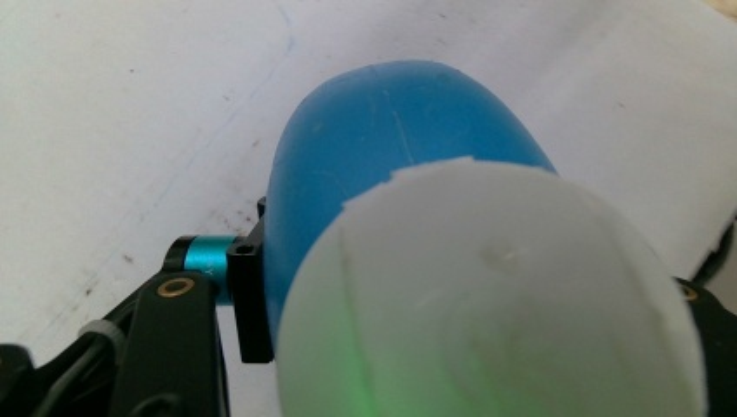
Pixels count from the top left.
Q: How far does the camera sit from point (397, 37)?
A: 266 mm.
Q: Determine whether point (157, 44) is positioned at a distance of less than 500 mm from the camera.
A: Yes.
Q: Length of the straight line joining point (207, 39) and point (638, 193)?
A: 314 mm.
